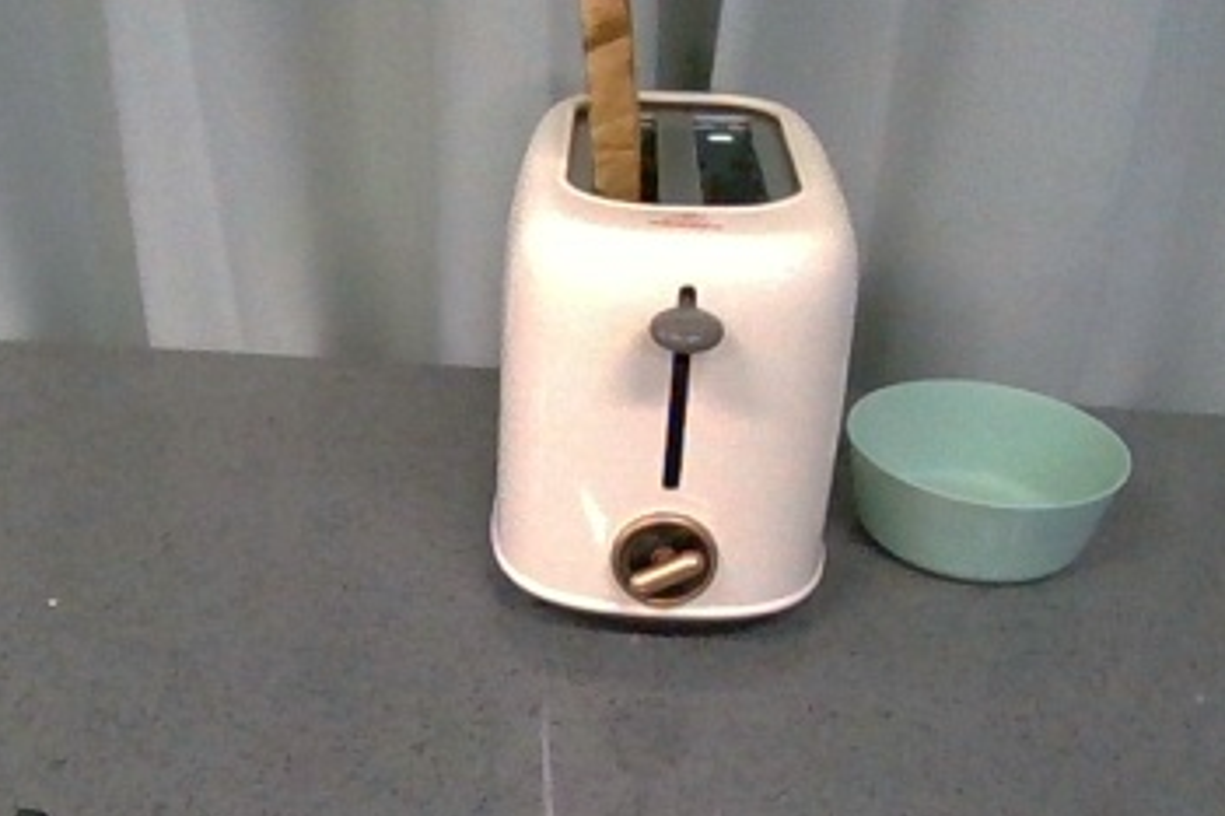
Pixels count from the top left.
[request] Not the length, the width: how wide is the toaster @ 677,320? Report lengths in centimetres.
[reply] 12.4cm
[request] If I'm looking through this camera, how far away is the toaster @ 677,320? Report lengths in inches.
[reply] 18.2in
